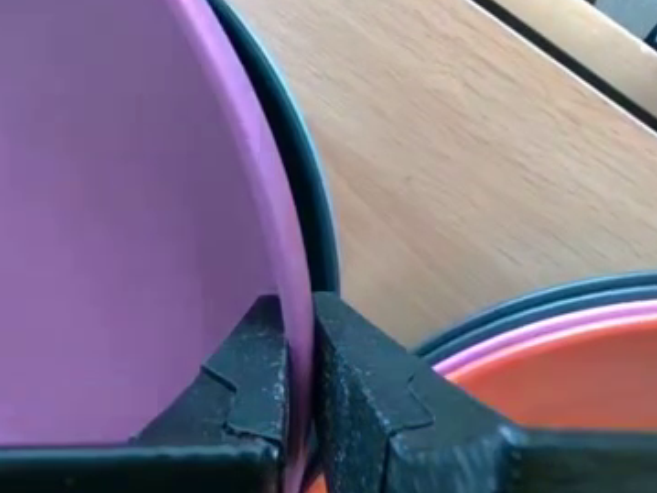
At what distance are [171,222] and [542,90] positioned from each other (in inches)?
3.86

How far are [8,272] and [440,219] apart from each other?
4.68 inches

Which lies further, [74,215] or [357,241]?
[357,241]

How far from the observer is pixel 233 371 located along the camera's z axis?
7.3cm

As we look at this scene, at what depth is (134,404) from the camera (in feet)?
0.46

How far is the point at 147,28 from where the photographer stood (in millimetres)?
108

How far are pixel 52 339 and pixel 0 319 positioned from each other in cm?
1.9

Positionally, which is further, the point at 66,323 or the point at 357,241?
the point at 357,241

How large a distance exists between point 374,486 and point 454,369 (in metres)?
0.06

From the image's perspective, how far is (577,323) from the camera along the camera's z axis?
0.12m

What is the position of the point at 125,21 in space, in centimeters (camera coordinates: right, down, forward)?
(-4.0, -4.4, 11.0)

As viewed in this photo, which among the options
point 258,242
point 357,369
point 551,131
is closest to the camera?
point 357,369

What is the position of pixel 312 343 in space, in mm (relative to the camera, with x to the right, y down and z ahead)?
(-3, 14, 90)

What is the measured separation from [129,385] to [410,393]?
0.304 ft

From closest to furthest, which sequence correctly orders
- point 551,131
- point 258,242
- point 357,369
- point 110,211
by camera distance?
1. point 357,369
2. point 258,242
3. point 110,211
4. point 551,131

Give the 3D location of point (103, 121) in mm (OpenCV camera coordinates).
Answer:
(-50, -28, 126)

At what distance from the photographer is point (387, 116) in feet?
0.53

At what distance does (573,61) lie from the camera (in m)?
0.28

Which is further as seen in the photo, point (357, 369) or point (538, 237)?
point (538, 237)

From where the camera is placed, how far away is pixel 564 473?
1.51 inches

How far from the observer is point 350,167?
165 mm

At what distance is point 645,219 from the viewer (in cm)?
15.9

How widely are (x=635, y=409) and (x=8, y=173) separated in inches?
6.35
